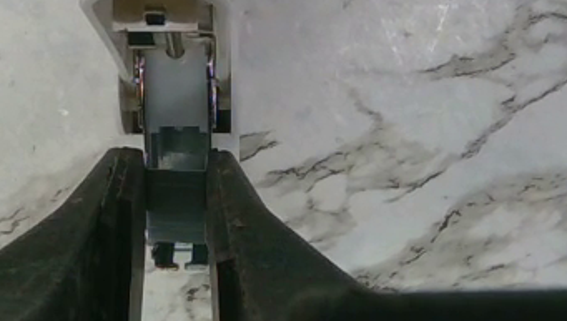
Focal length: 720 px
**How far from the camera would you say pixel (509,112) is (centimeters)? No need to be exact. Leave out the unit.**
18

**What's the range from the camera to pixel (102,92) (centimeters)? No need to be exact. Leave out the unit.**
17

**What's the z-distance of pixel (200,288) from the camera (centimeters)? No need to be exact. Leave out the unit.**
20

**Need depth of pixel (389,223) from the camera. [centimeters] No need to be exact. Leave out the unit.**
19

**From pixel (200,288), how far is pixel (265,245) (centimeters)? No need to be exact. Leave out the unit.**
11

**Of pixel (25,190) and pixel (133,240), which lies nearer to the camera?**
pixel (133,240)

